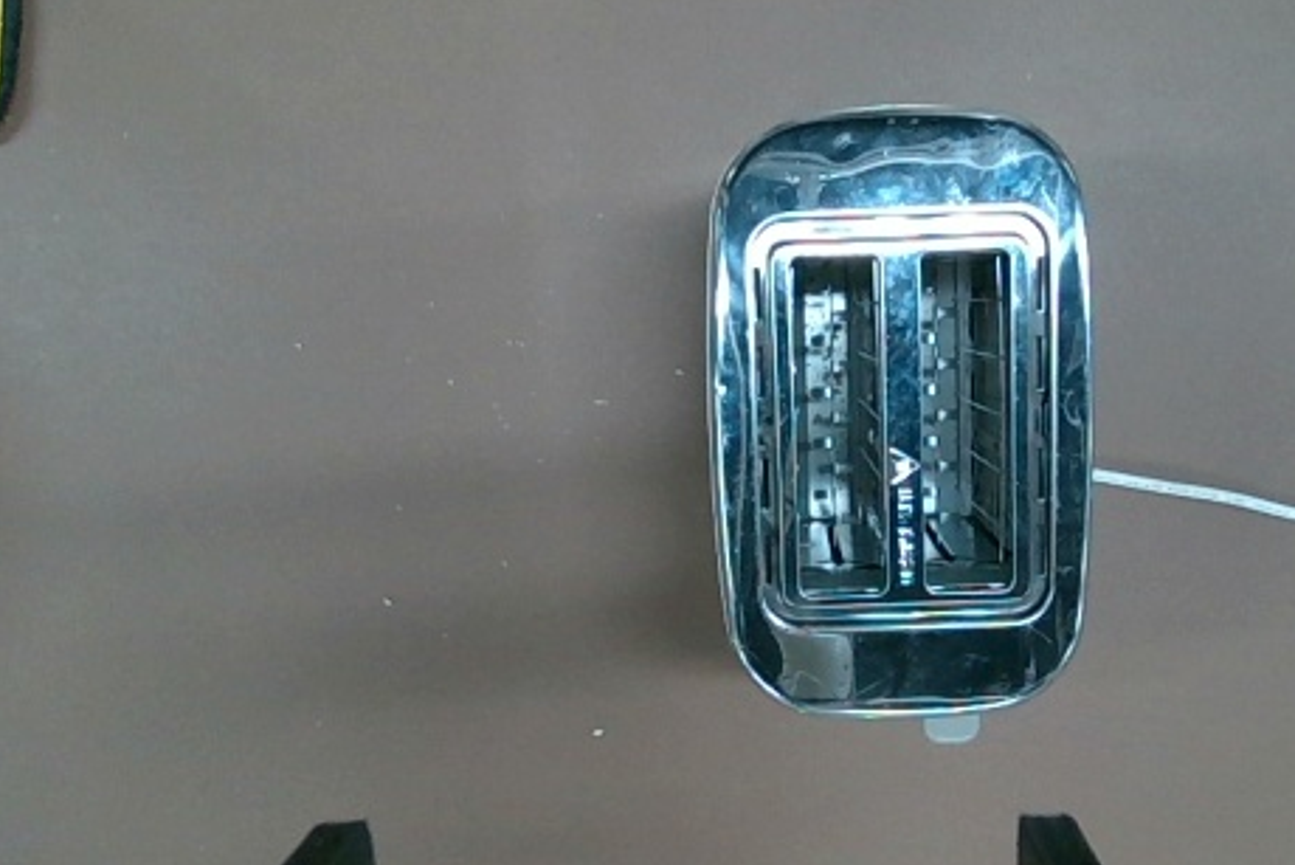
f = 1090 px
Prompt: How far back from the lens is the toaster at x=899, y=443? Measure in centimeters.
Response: 44.4 centimeters

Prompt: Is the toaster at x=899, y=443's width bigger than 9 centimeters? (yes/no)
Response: yes

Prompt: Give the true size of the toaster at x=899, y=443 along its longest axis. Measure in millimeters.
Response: 245 millimeters

